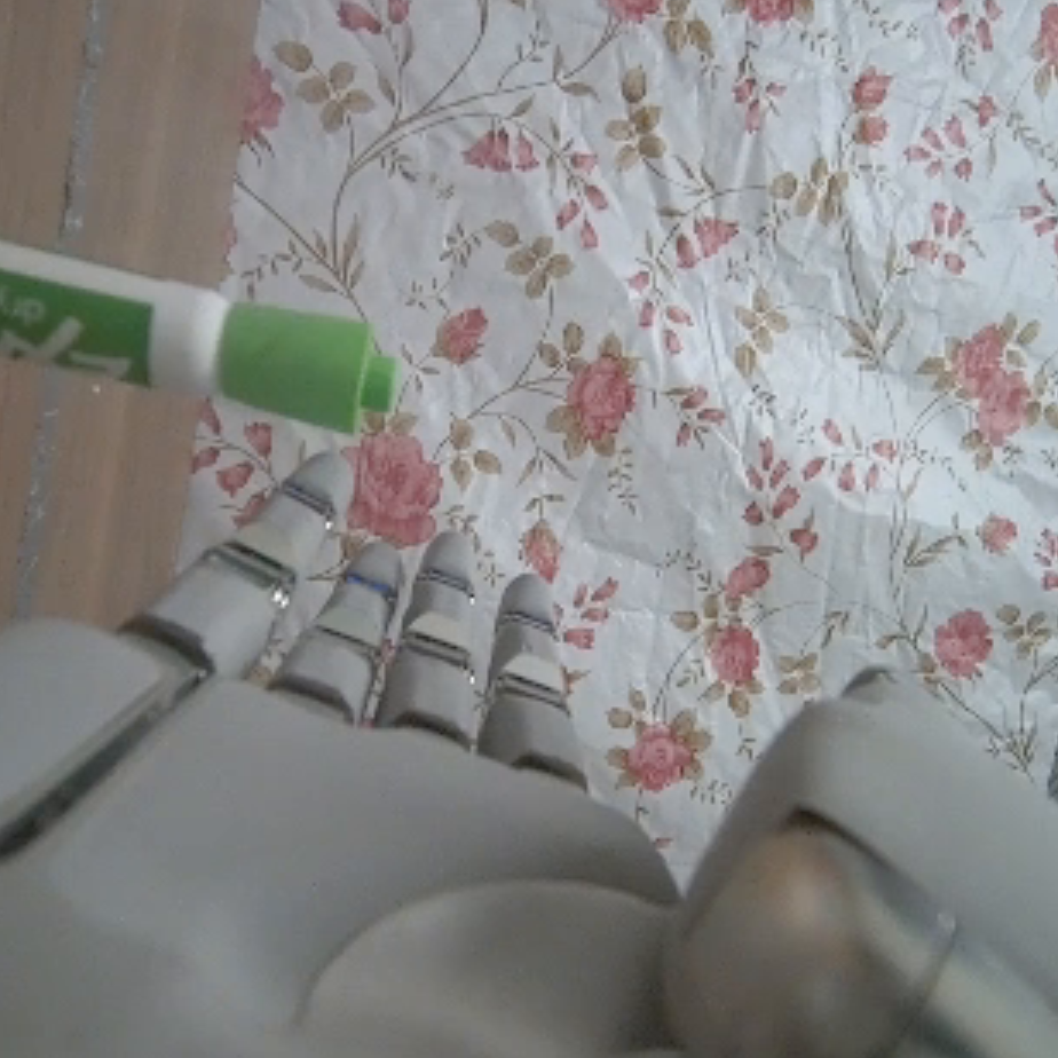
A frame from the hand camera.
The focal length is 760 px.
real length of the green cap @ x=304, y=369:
2.8 centimeters
